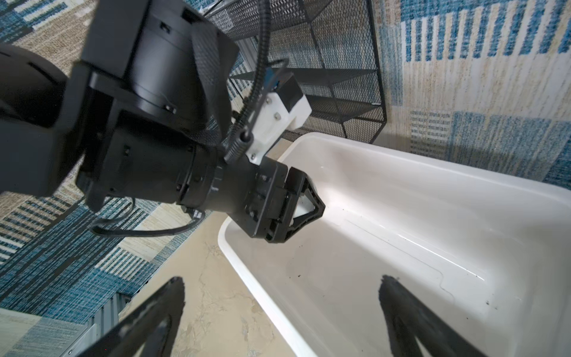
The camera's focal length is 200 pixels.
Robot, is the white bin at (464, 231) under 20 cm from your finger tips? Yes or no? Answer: no
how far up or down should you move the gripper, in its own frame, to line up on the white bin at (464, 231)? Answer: down: 8.2 cm
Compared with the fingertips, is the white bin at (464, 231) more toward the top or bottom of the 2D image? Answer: top
